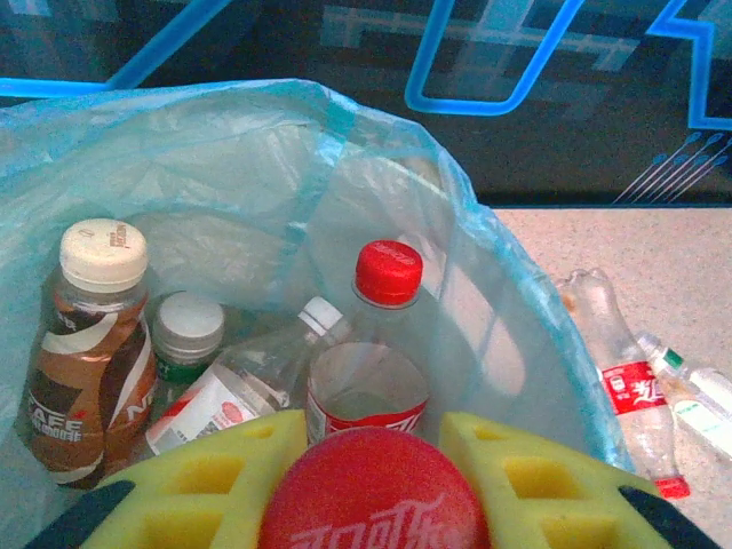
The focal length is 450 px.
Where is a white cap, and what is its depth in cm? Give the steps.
Location: (103, 257)
Edges: (103, 219), (103, 292)
Size in pixels = 292 - 219 = 73 px
Physical size ≈ 3.2 cm
Depth = focal length · physical size / size in pixels = 450 · 3.2 / 73 = 19.7 cm
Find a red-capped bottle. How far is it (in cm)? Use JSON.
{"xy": [644, 414], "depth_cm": 43.5}
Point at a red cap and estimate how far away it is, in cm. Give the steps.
Location: (390, 265)
Edges: (356, 268), (421, 277)
Size in pixels = √((421 - 356)² + (277 - 268)²) = 66 px
Physical size ≈ 2.9 cm
Depth = focal length · physical size / size in pixels = 450 · 2.9 / 66 = 19.8 cm
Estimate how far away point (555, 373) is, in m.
0.167
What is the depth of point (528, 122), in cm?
49.5
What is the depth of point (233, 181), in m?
0.203
